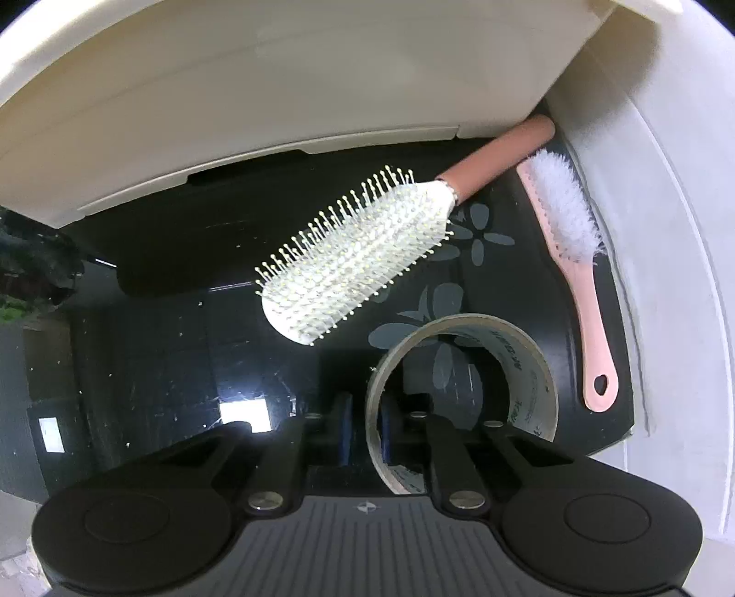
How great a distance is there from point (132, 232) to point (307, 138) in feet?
0.413

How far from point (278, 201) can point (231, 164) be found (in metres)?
0.044

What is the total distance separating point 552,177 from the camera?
17.2 cm

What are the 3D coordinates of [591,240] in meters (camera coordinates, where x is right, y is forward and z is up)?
(0.129, 0.167, 0.045)

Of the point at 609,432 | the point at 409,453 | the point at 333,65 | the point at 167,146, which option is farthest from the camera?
the point at 609,432

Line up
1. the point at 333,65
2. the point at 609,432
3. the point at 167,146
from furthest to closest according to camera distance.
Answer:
1. the point at 609,432
2. the point at 167,146
3. the point at 333,65

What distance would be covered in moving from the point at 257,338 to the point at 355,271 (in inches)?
2.43

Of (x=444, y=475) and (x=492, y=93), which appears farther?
(x=492, y=93)

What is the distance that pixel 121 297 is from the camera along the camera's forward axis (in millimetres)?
170

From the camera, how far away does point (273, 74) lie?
0.114m

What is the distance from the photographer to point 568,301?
0.177 m

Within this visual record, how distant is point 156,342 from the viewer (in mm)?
167

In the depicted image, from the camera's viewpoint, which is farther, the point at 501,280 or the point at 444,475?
the point at 501,280

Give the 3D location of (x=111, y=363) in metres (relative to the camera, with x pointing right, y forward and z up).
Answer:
(-0.158, 0.164, -0.028)

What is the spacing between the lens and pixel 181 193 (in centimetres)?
18.0

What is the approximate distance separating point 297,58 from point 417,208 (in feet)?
0.287

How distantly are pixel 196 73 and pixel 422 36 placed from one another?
93 millimetres

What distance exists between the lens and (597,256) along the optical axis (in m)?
0.184

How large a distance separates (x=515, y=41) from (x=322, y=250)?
0.440 feet

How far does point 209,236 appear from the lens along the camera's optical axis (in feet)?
0.578

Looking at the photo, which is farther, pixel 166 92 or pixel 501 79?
pixel 501 79

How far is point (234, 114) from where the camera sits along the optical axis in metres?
0.135

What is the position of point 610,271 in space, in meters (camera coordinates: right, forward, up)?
(0.157, 0.183, 0.031)
